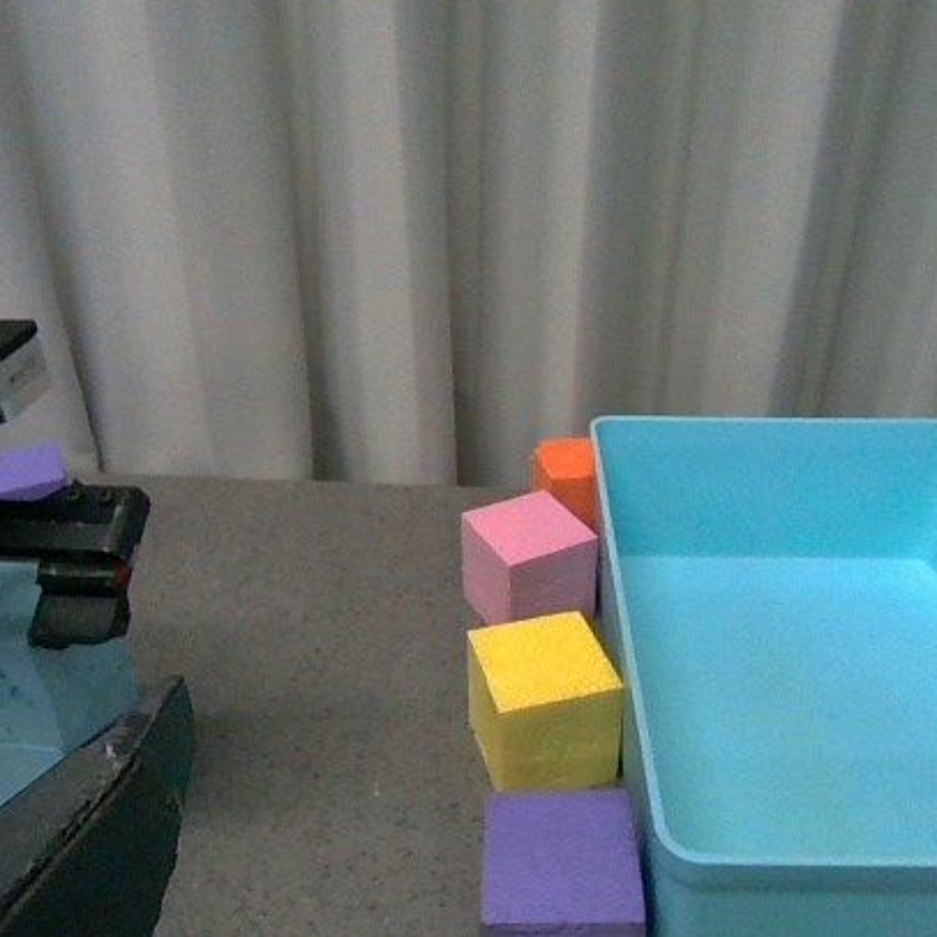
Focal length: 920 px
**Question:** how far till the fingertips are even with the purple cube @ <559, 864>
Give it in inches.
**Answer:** about 5.8 inches

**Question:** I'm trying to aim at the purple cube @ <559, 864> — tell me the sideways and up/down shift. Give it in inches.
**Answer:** right by 0.9 inches and down by 8.4 inches

